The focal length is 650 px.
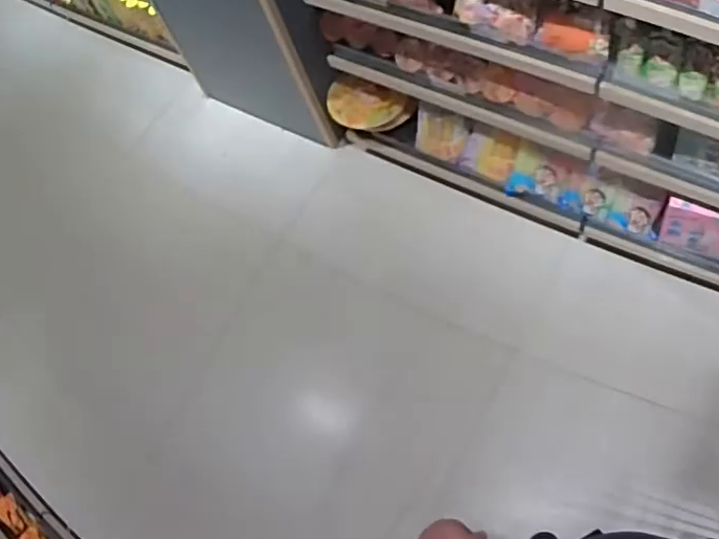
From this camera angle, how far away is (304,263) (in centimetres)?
188.9

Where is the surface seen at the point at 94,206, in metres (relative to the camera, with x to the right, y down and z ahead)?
(-0.987, -0.184, 2.240)

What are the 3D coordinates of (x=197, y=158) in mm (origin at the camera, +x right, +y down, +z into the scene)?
(-553, -348, 2106)

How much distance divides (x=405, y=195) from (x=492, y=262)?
341mm

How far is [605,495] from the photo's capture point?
4.920 feet

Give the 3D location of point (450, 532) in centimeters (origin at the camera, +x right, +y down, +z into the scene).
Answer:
(9.6, 33.3, 75.5)

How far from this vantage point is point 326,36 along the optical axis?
1.680m

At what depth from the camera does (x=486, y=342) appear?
1704 mm

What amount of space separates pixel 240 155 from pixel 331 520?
3.779 feet

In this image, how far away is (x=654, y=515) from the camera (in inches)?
55.09

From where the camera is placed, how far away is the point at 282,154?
2041 mm

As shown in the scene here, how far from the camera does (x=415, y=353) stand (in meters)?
1.762

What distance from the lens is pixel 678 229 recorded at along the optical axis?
1.443 m

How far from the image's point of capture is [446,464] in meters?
1.626
